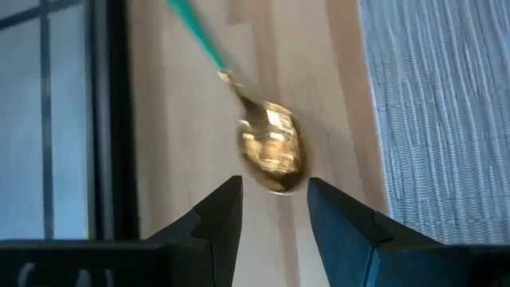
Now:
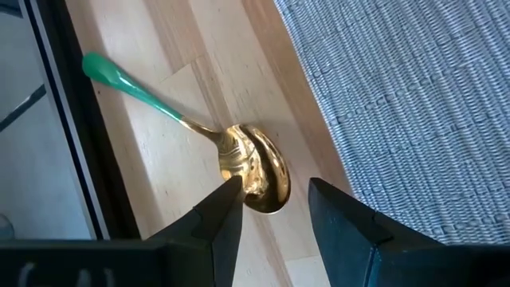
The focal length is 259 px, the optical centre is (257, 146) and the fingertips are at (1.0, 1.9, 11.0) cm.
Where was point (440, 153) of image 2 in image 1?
[469, 155]
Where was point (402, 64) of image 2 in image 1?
[456, 75]
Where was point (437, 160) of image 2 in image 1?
[465, 161]
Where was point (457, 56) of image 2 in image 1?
[504, 79]
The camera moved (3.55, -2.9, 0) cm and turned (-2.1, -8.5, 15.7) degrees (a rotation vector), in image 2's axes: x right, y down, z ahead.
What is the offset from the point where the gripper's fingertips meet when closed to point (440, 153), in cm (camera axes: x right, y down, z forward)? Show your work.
In image 1: (469, 155)
Lens distortion: small
Without the rotation = (469, 155) rotated by (2.1, 8.5, -15.7) degrees = (535, 74)
Parallax in x = 535 - 440 = 95 px
Pixels from centre = 535 - 257 = 278 px
Depth = (focal length * move right - pixels from centre * move ahead) / parallax = (259 * 3.55 - 278 * 0) / 95 = (919.45 - 0) / 95 = 919.45 / 95 = 9.7 cm
Right of the camera = (x - centre x) * depth / focal length = (440 - 257) * 9.7 / 259 = 6.9 cm
Down from the camera = (y - centre y) * depth / focal length = (153 - 146) * 9.7 / 259 = 0.3 cm
From the fingertips = (right, down, depth) - fingertips = (6.9, 0.3, 9.7) - (1.0, 1.9, 11.0) = (5.9, -1.6, -1.3) cm
Between the fingers? no
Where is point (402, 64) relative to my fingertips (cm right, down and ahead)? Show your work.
In image 1: (456, 75)
Lens distortion: small
Without the rotation = (456, 75) rotated by (2.1, 8.5, -15.7) degrees = (495, -11)
Parallax in x = 495 - 402 = 93 px
Pixels from centre = 495 - 257 = 238 px
Depth = (focal length * move right - pixels from centre * move ahead) / parallax = (259 * 3.55 - 238 * 0) / 93 = (919.45 - 0) / 93 = 919.45 / 93 = 9.9 cm
Right of the camera = (x - centre x) * depth / focal length = (402 - 257) * 9.9 / 259 = 5.5 cm
Down from the camera = (y - centre y) * depth / focal length = (64 - 146) * 9.9 / 259 = -3.1 cm
From the fingertips = (right, down, depth) - fingertips = (5.5, -3.1, 9.9) - (1.0, 1.9, 11.0) = (4.5, -5.0, -1.1) cm
Between the fingers? no
